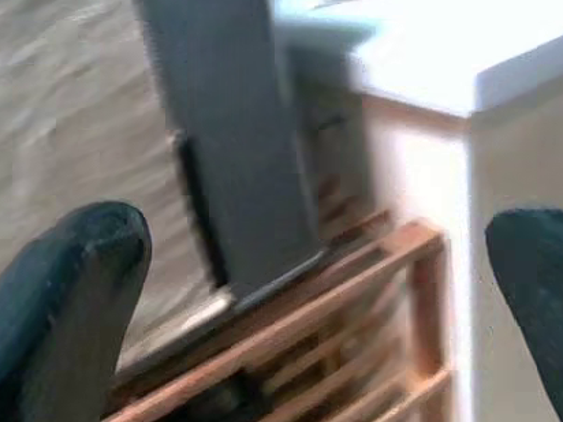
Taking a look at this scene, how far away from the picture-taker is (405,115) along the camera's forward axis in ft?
1.62

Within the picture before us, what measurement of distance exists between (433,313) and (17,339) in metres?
0.52

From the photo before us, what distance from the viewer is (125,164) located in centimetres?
35.4

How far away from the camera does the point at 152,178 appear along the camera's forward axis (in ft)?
1.20

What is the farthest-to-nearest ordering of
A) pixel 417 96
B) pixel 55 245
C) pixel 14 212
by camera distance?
pixel 417 96
pixel 14 212
pixel 55 245

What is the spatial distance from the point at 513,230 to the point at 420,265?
438 millimetres

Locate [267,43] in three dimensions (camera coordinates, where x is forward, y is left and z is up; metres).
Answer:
(0.373, 0.010, 0.115)

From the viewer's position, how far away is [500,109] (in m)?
0.42

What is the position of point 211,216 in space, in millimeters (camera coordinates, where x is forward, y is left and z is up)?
(401, 51, -4)

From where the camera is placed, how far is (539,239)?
3.38 inches

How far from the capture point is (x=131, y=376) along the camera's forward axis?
415mm

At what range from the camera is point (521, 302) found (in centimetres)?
9.4

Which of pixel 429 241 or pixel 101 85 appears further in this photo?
pixel 429 241

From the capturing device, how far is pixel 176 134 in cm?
36.4

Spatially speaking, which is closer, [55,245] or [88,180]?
[55,245]

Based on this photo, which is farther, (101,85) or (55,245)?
(101,85)

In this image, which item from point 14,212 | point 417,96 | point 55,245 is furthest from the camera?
point 417,96

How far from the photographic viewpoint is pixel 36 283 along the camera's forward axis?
6.9 cm

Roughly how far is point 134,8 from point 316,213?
21.3 cm

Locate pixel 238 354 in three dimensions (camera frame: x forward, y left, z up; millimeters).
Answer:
(429, 33, -109)

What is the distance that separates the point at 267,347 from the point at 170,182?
0.512ft

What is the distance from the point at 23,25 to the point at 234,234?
0.20m

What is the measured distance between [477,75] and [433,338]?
10.75 inches
